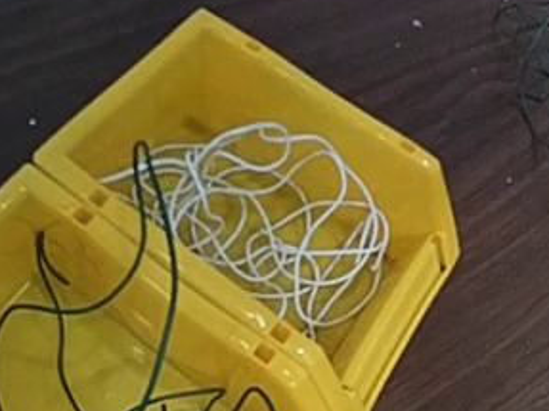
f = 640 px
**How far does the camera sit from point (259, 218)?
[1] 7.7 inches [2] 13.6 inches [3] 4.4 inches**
[2] 13.6 inches

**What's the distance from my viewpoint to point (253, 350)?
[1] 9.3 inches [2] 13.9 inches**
[1] 9.3 inches

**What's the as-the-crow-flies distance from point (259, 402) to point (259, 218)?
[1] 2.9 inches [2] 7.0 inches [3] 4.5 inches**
[3] 4.5 inches

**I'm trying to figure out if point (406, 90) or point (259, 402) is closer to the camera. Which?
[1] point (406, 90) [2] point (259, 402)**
[2] point (259, 402)

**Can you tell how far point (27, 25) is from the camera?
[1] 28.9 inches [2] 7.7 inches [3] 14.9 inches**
[3] 14.9 inches

